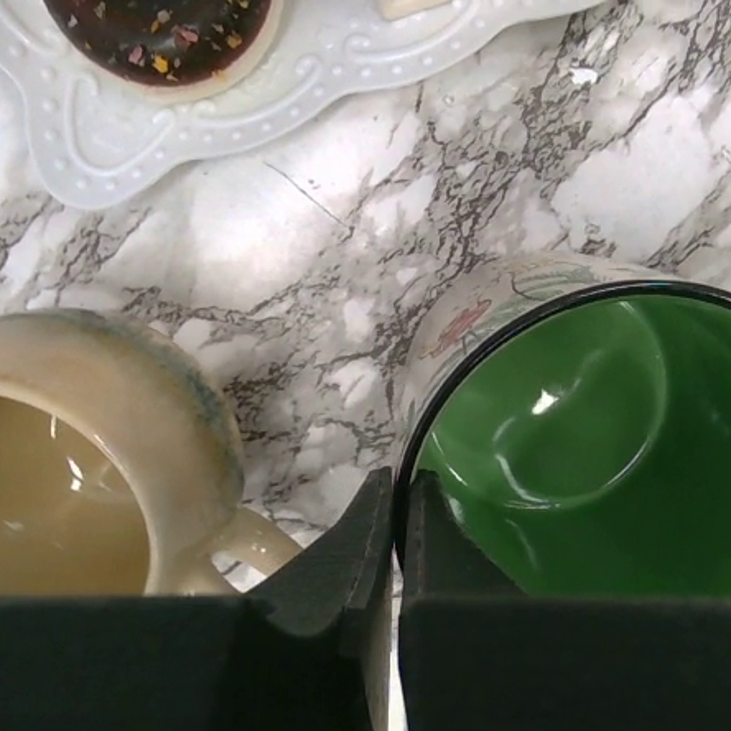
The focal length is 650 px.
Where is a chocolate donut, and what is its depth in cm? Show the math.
Location: (168, 45)
Edge pixels: (76, 46), (267, 46)
Size in the image = 267 - 76 = 191 px
Physical size ≈ 5.3 cm
Depth = focal length × physical size / size in the image = 650 × 5.3 / 191 = 18.0 cm
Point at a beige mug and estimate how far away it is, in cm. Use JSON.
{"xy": [73, 451], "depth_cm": 23.7}
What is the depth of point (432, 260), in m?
0.23
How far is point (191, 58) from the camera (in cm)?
18.1
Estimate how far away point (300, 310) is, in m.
0.23
